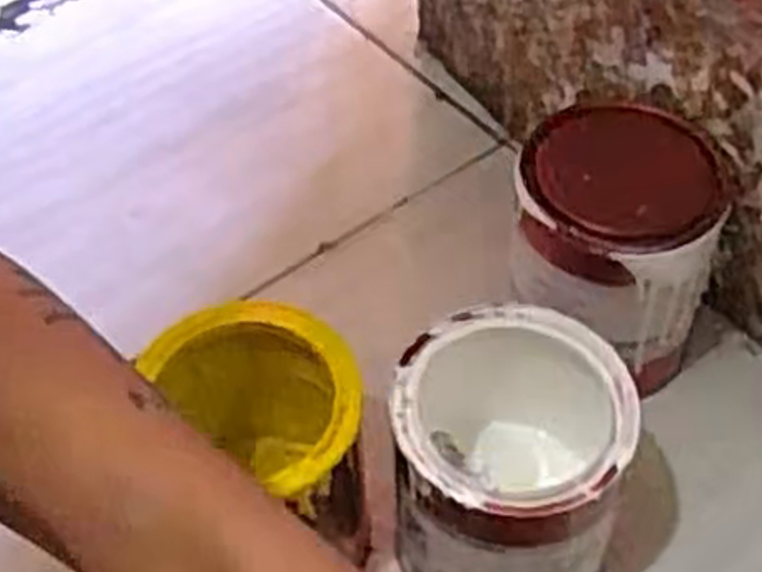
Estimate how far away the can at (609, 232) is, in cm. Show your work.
Opposite edges: (640, 105), (642, 398)
True size ≈ 16.6 cm
Apparent size = √((642 − 640)² + (398 − 105)²) = 293 px
Focal length ≈ 1140 px
Depth = focal length × true size / apparent size = 1140 × 16.6 / 293 = 64.6 cm
